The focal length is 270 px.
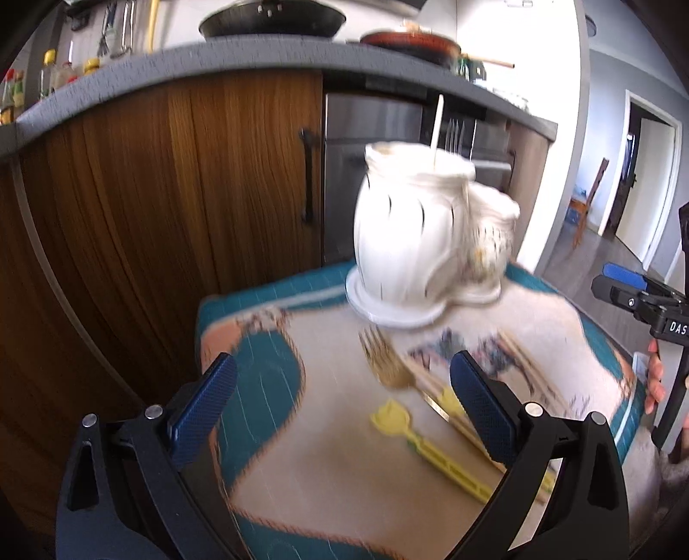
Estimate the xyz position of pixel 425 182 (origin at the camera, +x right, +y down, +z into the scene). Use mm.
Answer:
(54, -64, 155)

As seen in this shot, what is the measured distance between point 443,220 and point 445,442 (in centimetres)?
15.7

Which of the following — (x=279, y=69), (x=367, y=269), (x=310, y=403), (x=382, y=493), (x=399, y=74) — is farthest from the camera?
(x=399, y=74)

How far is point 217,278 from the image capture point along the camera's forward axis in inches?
15.47

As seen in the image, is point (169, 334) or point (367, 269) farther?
point (169, 334)

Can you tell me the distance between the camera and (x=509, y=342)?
0.751 ft

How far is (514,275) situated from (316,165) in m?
0.336

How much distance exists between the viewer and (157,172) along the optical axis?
257 mm

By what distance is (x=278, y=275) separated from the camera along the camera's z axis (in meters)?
0.454

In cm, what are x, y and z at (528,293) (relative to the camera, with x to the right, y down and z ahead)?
(25.2, 1.5, 29.0)

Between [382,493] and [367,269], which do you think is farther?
[367,269]

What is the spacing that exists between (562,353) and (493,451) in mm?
245

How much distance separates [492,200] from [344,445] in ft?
0.870

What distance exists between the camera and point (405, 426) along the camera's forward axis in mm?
164

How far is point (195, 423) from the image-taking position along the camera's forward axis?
6.7cm

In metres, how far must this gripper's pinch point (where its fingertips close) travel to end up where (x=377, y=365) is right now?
0.092

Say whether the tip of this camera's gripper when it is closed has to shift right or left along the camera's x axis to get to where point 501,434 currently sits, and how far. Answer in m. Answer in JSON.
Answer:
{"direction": "right", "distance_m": 0.051}

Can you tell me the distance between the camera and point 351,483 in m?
0.133

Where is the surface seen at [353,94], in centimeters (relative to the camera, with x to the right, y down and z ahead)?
(1.9, -29.1, 33.6)

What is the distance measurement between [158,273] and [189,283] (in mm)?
55

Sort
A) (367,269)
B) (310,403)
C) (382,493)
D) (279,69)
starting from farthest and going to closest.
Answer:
(279,69), (367,269), (310,403), (382,493)

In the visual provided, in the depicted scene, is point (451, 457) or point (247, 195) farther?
point (247, 195)

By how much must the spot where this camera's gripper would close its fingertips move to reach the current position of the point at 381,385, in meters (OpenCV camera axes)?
(0.032, 0.046, 0.066)

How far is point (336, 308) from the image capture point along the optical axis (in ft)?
0.857

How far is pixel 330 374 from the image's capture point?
201mm

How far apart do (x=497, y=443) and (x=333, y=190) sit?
1.353ft

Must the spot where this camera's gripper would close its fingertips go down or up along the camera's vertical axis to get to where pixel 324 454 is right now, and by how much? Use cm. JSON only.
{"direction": "down", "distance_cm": 7.9}
